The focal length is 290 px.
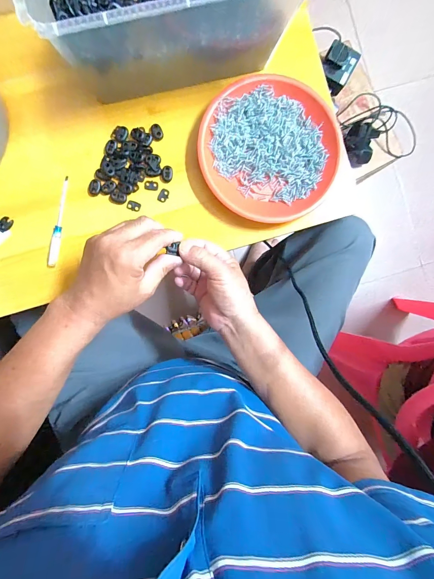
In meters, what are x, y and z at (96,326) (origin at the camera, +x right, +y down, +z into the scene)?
(-0.129, 0.040, 0.307)

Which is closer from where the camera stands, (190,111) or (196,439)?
(196,439)

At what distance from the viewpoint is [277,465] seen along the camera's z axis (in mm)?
241

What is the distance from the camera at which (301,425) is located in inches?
13.59

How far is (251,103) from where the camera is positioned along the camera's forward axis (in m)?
0.394

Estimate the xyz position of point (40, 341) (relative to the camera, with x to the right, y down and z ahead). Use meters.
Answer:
(-0.179, 0.053, 0.292)

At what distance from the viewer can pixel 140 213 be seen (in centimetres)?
40.1

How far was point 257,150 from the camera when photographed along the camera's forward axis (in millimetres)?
401

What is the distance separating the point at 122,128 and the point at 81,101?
0.069 metres

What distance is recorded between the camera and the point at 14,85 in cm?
38.3

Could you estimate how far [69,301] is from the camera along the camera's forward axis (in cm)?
30.0

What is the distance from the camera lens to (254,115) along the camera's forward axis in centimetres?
39.7

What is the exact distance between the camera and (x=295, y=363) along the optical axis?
1.159 ft

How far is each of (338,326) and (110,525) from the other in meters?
0.404

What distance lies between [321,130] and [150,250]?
301 millimetres

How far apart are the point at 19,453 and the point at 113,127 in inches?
16.29

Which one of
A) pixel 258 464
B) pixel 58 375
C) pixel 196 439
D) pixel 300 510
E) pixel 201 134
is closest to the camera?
pixel 300 510

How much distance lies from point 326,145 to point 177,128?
8.28 inches

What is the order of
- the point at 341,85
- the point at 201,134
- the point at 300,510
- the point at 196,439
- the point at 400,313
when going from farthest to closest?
the point at 400,313
the point at 341,85
the point at 201,134
the point at 196,439
the point at 300,510

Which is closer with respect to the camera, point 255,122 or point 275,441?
point 275,441

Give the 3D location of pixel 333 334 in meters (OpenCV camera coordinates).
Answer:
(0.195, 0.076, 0.481)

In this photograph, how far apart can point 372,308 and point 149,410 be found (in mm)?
915
